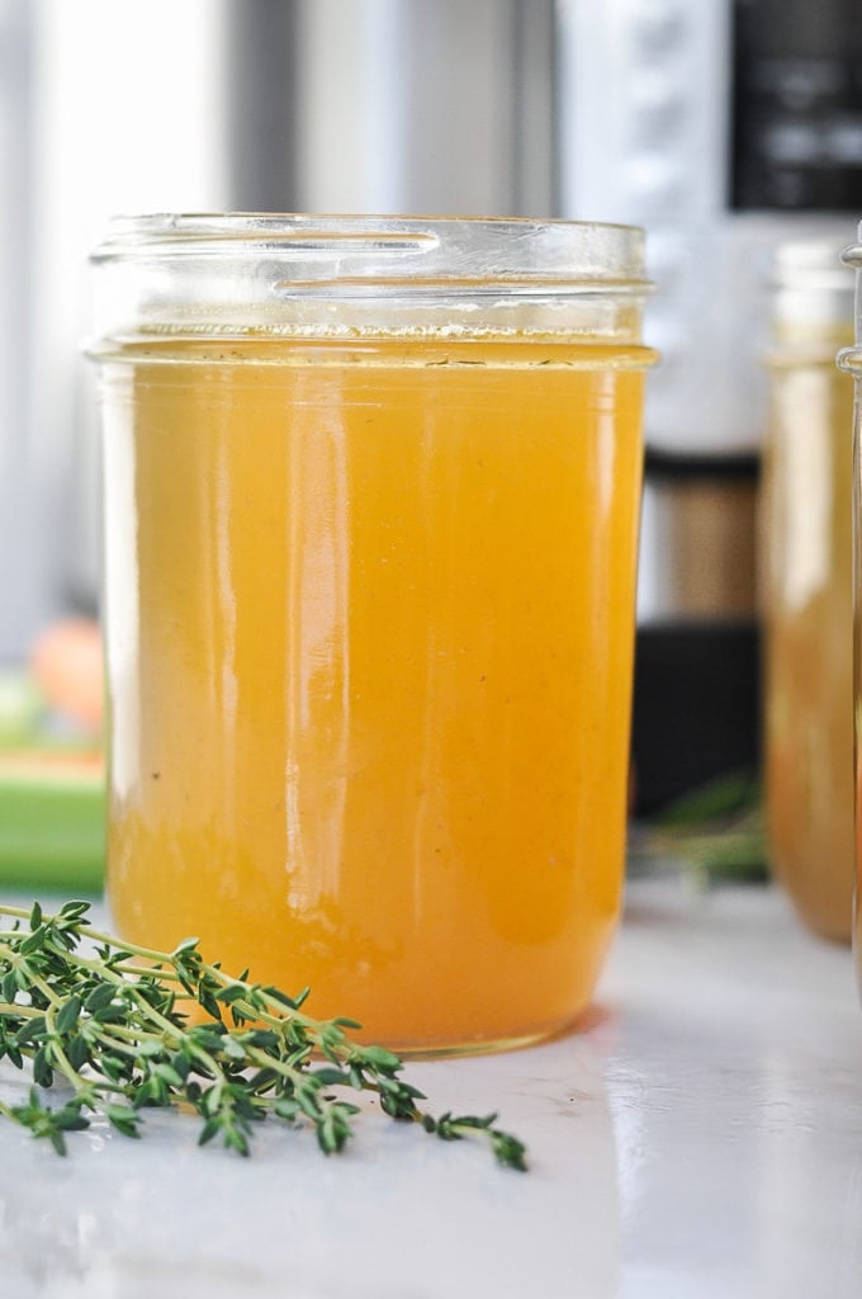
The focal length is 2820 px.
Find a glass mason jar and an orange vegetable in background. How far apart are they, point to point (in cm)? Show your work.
Glass mason jar: at (372, 605), depth ≈ 40.9 cm
Orange vegetable in background: at (71, 669), depth ≈ 65.1 cm
Offset in the image plane ≈ 7.5 cm
Depth offset = 65.1 - 40.9 = 24.2 cm
Total distance = √(offset in the image plane² + depth offset²) = √(7.5² + 24.2²) = 25.3 cm
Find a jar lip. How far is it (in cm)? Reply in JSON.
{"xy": [391, 248], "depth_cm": 41.0}
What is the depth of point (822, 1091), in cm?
41.5
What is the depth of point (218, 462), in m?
0.413
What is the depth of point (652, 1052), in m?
0.434
